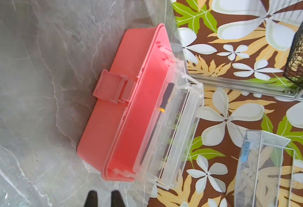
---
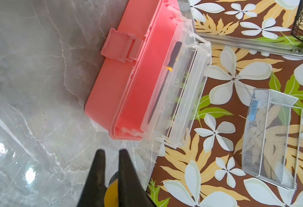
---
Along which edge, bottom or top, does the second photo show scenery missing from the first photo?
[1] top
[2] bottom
[2] bottom
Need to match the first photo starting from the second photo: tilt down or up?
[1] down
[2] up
[2] up
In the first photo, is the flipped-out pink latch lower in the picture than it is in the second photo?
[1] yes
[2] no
[1] yes
